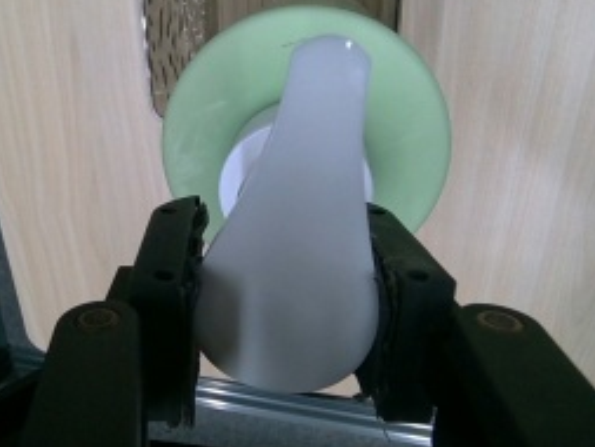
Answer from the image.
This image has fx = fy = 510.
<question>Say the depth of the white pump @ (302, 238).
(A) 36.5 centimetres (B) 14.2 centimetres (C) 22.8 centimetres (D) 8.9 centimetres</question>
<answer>(D) 8.9 centimetres</answer>
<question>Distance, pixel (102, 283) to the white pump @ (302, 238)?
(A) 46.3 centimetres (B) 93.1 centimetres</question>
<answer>(A) 46.3 centimetres</answer>
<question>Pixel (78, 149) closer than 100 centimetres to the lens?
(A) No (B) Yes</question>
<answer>(B) Yes</answer>
